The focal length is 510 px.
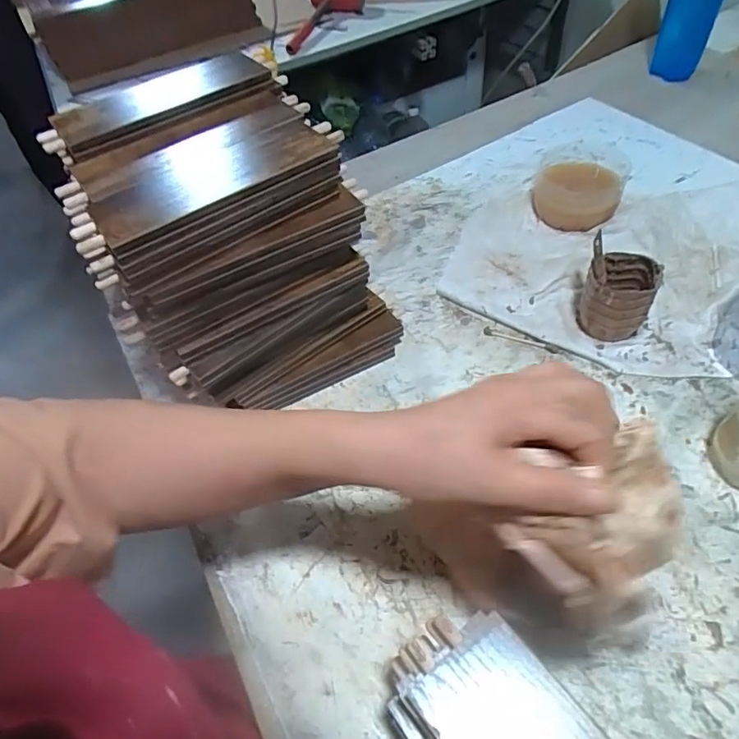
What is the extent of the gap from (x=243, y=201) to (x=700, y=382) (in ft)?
1.500

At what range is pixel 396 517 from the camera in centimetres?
44.6

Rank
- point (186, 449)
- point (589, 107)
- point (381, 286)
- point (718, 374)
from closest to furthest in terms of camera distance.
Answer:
point (186, 449)
point (718, 374)
point (381, 286)
point (589, 107)

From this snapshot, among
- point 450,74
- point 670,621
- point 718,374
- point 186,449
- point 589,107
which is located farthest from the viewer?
point 450,74

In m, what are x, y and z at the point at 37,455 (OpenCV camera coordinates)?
(-0.170, 0.044, 0.261)

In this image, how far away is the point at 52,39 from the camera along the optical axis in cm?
125.5

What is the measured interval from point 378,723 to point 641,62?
104.0cm

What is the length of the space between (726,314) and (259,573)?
528 mm

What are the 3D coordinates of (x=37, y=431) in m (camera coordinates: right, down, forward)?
(-0.176, 0.033, 0.271)

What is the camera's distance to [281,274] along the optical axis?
1.442 ft

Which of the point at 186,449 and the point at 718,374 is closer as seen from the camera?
the point at 186,449

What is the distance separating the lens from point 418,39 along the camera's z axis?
4.500ft

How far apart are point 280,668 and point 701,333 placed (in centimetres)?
51.1

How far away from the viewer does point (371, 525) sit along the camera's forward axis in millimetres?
445

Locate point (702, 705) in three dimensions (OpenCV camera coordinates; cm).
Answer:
(22.7, 22.9, 34.7)

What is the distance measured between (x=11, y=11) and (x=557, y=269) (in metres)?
2.050

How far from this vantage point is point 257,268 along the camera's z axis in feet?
1.386

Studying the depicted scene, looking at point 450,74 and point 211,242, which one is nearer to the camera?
point 211,242

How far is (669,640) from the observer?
373mm

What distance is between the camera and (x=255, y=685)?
0.380m

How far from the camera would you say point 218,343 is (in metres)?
0.440

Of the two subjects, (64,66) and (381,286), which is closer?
(381,286)

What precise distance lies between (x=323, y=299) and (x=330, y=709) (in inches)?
12.97
